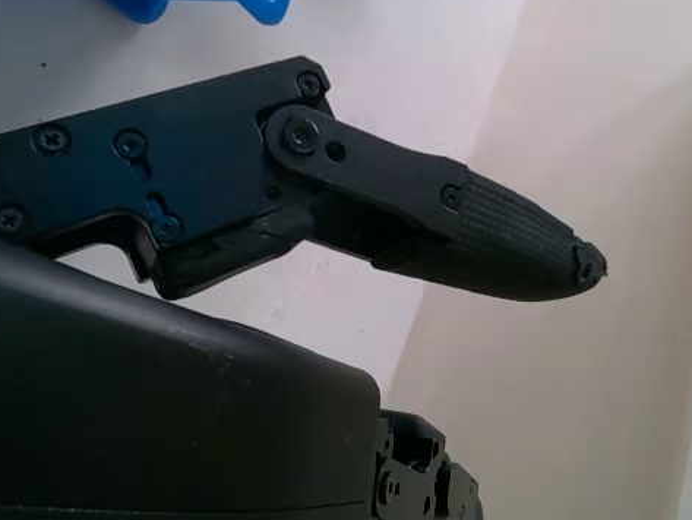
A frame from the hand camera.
Between the point at (158, 353) and the point at (508, 495), the one closer to the camera is the point at (158, 353).
The point at (634, 463) appears at a camera distance of 57.0 cm.
The distance from the camera to the point at (499, 103) is 60.4 cm.
distance from the point at (158, 353) to the point at (584, 318) is roughly 62.2 cm
When the point at (584, 318) and the point at (563, 27) are compared by camera distance, the farther is the point at (563, 27).
The estimated depth of the point at (591, 462) from the camera is 58.1 cm.
